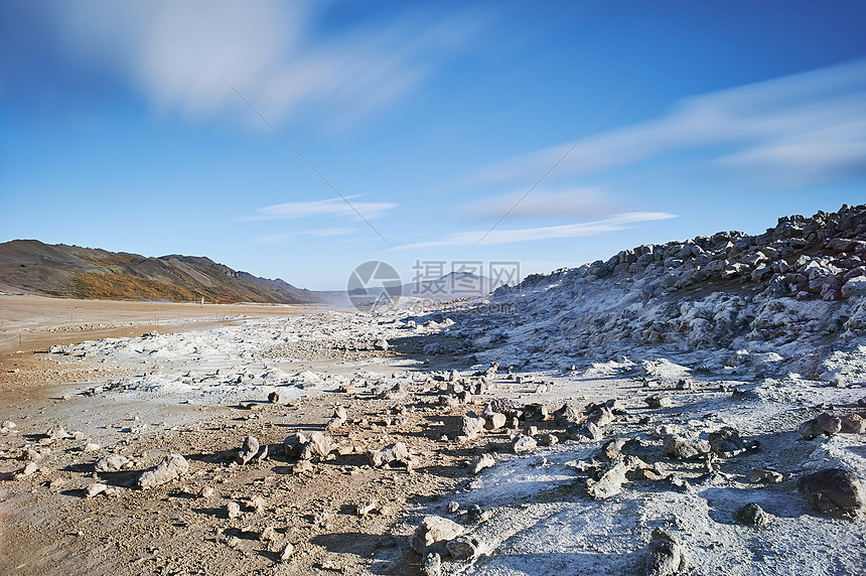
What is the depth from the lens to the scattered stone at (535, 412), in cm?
738.3
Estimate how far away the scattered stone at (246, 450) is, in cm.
572.3
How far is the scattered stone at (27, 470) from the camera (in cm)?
544.1
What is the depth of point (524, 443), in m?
5.883
